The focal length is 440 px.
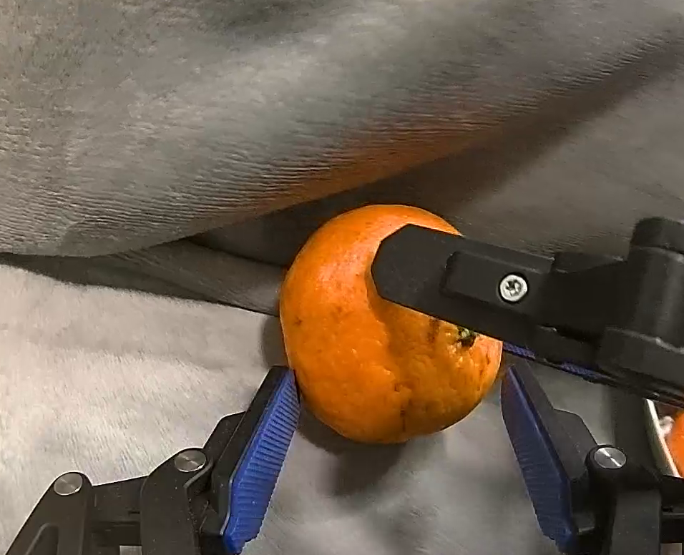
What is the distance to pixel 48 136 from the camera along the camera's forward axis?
0.353 feet

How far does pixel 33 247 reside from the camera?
0.13 meters

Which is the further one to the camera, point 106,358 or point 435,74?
point 106,358

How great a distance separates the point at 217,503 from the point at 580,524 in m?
0.07

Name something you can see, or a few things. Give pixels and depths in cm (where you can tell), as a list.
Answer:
- paler grey plush cover [4,399]
- big grey plush cushion [240,21]: 9.6 cm

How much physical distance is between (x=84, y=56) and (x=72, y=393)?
0.329 feet

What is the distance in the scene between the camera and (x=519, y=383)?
10.5cm

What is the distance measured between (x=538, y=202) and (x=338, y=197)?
81 millimetres

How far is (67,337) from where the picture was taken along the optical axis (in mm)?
130

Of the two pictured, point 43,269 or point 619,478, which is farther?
point 43,269

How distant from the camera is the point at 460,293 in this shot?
0.08 meters

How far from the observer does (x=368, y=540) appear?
123mm

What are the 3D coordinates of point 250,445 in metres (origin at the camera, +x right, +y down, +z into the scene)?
(-0.020, 0.036, 0.087)

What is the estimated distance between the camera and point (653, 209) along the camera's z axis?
156mm

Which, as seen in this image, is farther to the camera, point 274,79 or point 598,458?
point 274,79

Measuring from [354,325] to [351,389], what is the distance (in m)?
0.02

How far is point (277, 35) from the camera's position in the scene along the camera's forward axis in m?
0.10

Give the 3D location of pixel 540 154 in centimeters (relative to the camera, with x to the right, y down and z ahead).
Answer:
(7.4, -4.6, 14.8)
